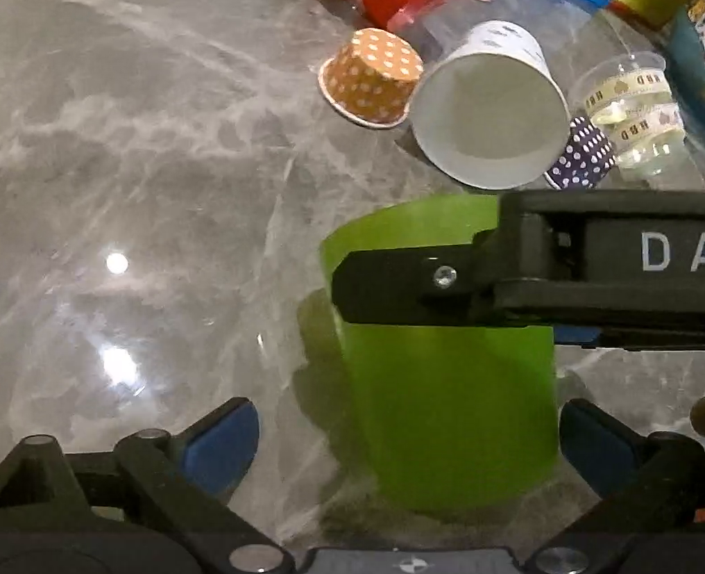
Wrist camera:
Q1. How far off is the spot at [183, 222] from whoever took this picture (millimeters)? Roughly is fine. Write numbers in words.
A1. one hundred seventy-seven millimetres

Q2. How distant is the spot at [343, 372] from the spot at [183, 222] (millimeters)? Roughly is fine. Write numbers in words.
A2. seventy-seven millimetres

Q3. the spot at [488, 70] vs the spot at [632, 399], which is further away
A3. the spot at [632, 399]

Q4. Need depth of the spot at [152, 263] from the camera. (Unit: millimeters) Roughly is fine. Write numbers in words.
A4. one hundred sixty-six millimetres

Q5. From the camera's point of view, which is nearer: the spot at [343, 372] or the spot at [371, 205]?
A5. the spot at [343, 372]

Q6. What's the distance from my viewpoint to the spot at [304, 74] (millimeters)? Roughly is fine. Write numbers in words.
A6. two hundred thirty-four millimetres

